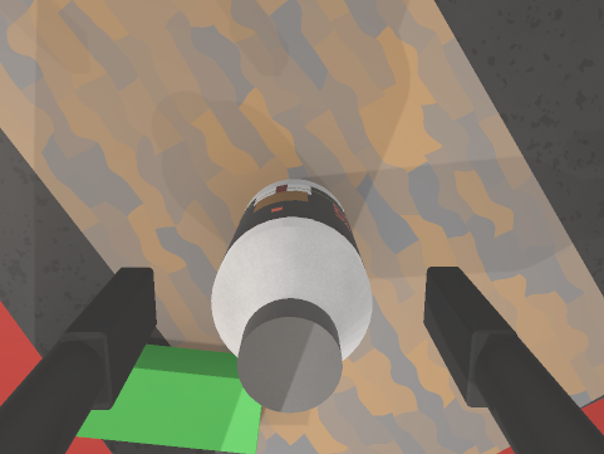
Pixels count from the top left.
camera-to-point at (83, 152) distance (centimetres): 27.0
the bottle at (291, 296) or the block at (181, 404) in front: bottle
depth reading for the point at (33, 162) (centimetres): 27.2
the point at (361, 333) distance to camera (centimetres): 18.8
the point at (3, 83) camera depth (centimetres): 26.1
